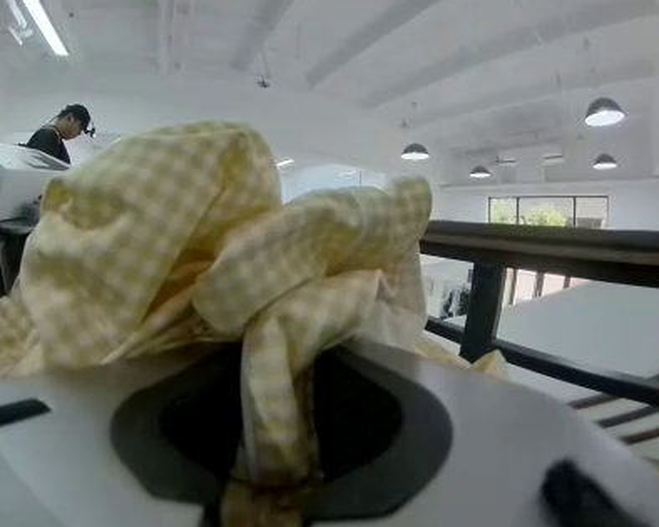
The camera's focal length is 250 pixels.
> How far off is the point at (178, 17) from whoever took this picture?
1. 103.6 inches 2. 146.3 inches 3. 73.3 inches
3. 73.3 inches
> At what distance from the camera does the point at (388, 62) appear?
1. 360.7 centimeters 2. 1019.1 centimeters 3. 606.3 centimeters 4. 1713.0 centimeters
1. 360.7 centimeters
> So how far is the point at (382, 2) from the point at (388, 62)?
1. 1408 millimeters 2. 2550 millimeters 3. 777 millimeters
1. 1408 millimeters
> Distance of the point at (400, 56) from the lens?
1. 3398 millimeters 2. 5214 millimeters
1. 3398 millimeters
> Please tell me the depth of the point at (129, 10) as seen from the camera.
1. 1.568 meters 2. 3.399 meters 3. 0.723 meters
1. 1.568 meters
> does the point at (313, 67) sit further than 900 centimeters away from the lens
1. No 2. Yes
1. No
